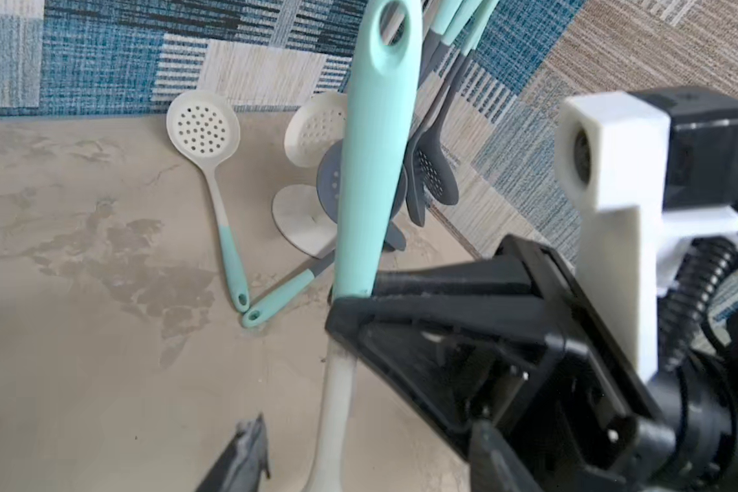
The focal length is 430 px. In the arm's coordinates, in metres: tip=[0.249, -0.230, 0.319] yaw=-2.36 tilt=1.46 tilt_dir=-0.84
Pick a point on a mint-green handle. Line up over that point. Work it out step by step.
Mint-green handle: pixel (378, 110)
Spot straight below the gripper: below the picture
Offset right in the picture ≈ -0.014 m
Offset up in the picture ≈ 0.076 m
Picture right, in the arm's axes = (cos(yaw), sin(yaw)) = (cos(-2.36), sin(-2.36)) = (-0.710, -0.704)
Picture up, in the arm's axes = (-sin(yaw), cos(yaw)) = (0.704, -0.710)
Move = offset right × picture right + offset up × picture up = -0.014 × (-0.710, -0.704) + 0.076 × (0.704, -0.710) = (0.063, -0.044) m
Target = tip + move = (0.249, -0.230) + (0.063, -0.044) = (0.312, -0.274) m
Distance to move = √(0.063² + (-0.044)²) = 0.077 m
Lined up before moving (within 0.02 m)? 0.077 ≥ 0.02, so no
